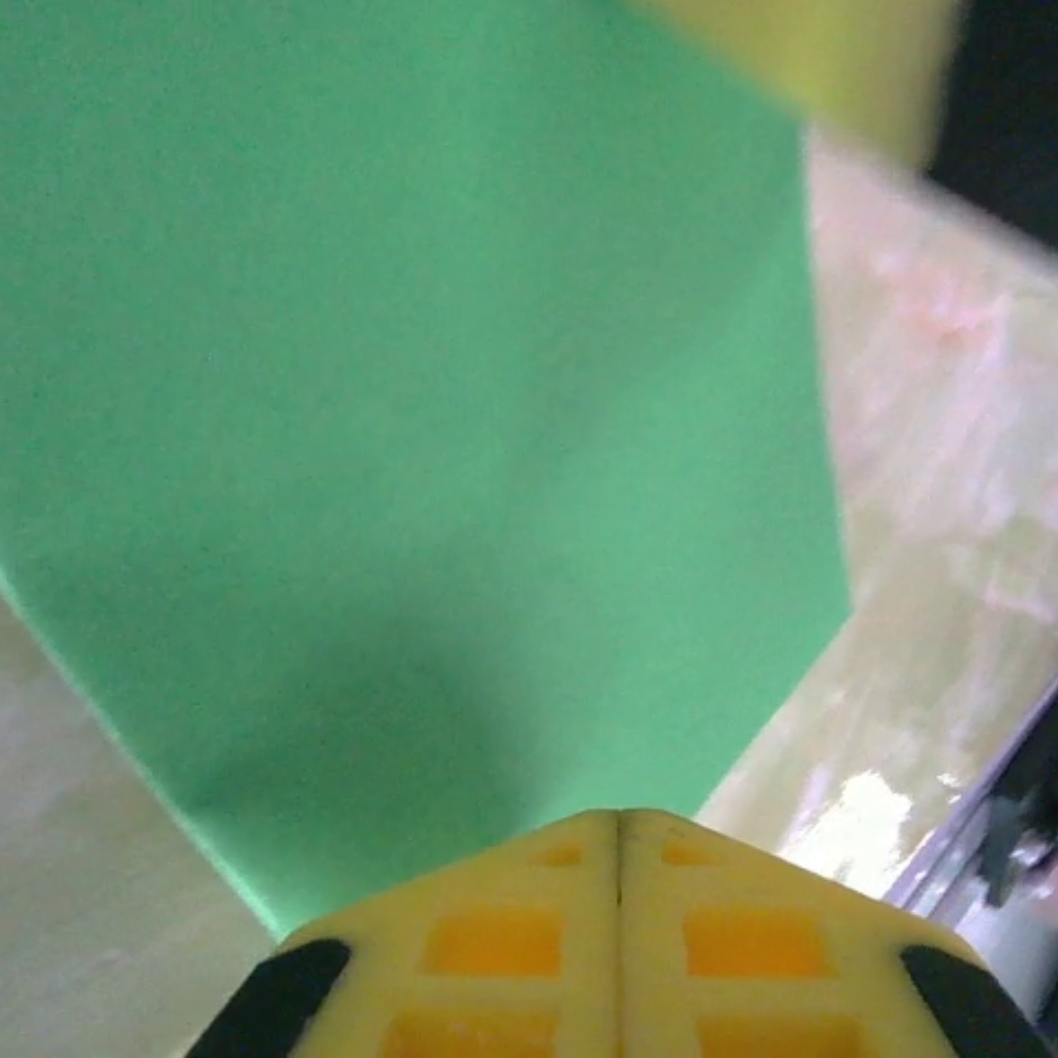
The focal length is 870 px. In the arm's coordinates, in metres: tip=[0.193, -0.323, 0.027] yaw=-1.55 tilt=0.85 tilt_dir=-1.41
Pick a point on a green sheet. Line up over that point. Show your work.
Green sheet: at (362, 364)
Where the gripper would land: (525, 739)
Offset right in the image ≈ -0.017 m
Offset up in the image ≈ 0.048 m
Image right, in the arm's axes = (cos(yaw), sin(yaw)) = (cos(-1.55), sin(-1.55)) = (0.021, -1.000)
Image up, in the arm's axes = (-sin(yaw), cos(yaw)) = (1.000, 0.021)
Move = offset right · image right + offset up · image up = -0.017 · (0.021, -1.000) + 0.048 · (1.000, 0.021) = (0.048, 0.018) m
New position = tip + move = (0.193, -0.323) + (0.048, 0.018) = (0.241, -0.305) m
Distance to move = √(0.048² + 0.018²) = 0.051 m
Lined up before the move (within 0.02 m)? 0.051 ≥ 0.02, so no
